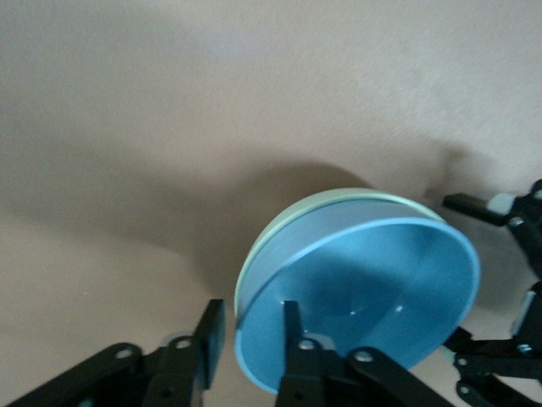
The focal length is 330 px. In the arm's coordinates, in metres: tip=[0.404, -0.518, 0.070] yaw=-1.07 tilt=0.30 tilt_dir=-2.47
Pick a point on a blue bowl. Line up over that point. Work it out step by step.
Blue bowl: pixel (364, 297)
Spot straight below the gripper: (252, 252)
Gap right in the picture ~ 0.080 m
Gap up in the picture ~ -0.031 m
Picture right, in the arm's axes = (cos(yaw), sin(yaw)) = (cos(-1.07), sin(-1.07)) = (0.480, -0.877)
Picture up, in the arm's axes = (-sin(yaw), cos(yaw)) = (0.877, 0.480)
Move = gap right * picture right + gap up * picture up = 0.080 * (0.480, -0.877) + (-0.031) * (0.877, 0.480) = (0.011, -0.085) m
Target = tip + move = (0.404, -0.518) + (0.011, -0.085) = (0.415, -0.603) m
Distance to move = sqrt(0.011**2 + (-0.085)**2) = 0.086 m
Lined up already (within 0.02 m)? 0.086 >= 0.02, so no
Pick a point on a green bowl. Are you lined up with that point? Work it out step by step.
Green bowl: pixel (327, 198)
Spot straight below the gripper: (252, 252)
Gap right in the picture ~ 0.041 m
Gap up in the picture ~ 0.060 m
Picture right, in the arm's axes = (cos(yaw), sin(yaw)) = (cos(-1.07), sin(-1.07)) = (0.480, -0.877)
Picture up, in the arm's axes = (-sin(yaw), cos(yaw)) = (0.877, 0.480)
Move = gap right * picture right + gap up * picture up = 0.041 * (0.480, -0.877) + 0.060 * (0.877, 0.480) = (0.072, -0.007) m
Target = tip + move = (0.404, -0.518) + (0.072, -0.007) = (0.476, -0.525) m
Distance to move = sqrt(0.072**2 + (-0.007)**2) = 0.072 m
Lined up (within 0.02 m)? 0.072 >= 0.02, so no
